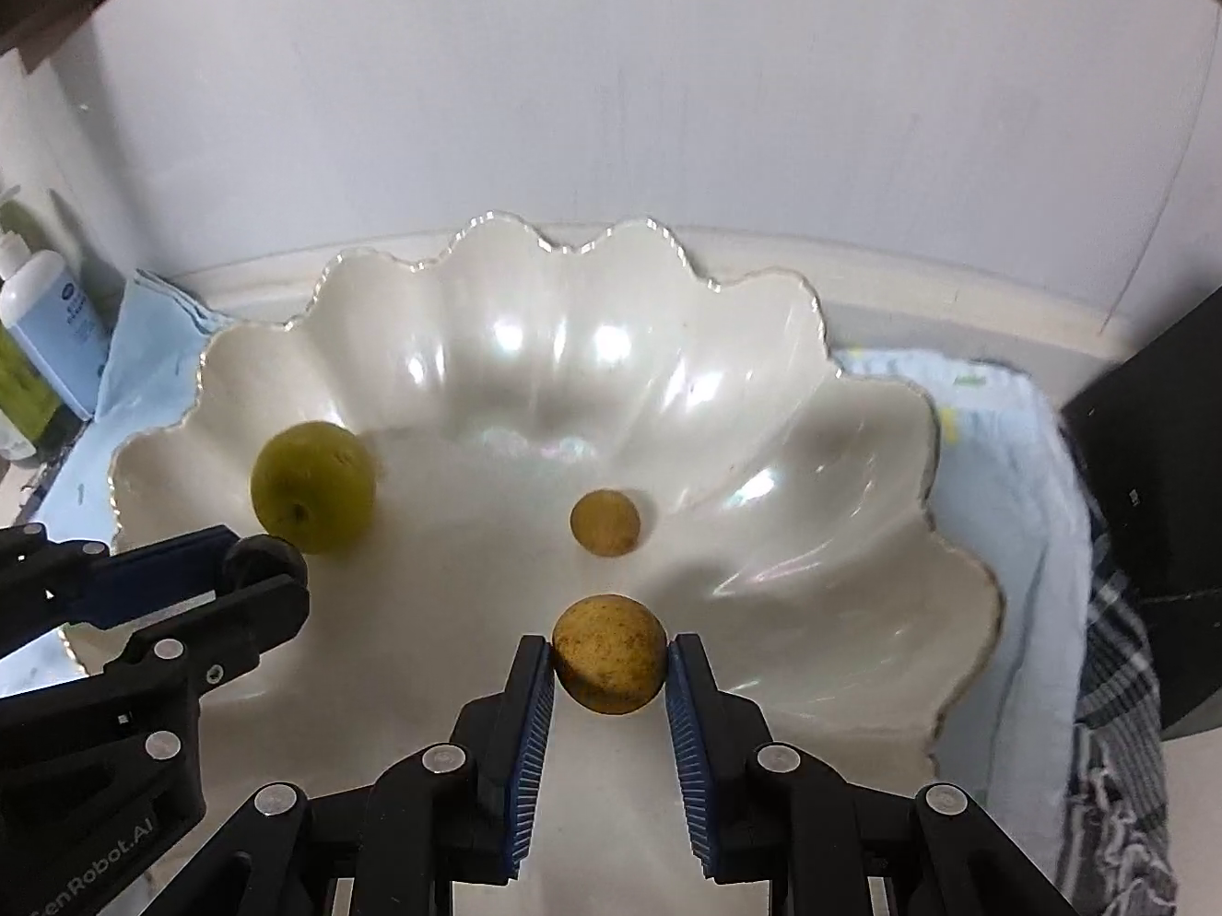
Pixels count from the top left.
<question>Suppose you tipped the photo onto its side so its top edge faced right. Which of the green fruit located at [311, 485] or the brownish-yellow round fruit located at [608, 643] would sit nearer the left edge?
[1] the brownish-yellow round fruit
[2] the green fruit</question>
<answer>1</answer>
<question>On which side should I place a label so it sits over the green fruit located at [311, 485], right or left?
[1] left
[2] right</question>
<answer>1</answer>
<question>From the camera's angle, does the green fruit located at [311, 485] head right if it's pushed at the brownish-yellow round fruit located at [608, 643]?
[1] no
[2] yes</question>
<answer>2</answer>
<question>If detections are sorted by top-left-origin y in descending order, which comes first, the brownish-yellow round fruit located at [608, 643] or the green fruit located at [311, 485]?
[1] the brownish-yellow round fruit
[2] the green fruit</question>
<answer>1</answer>
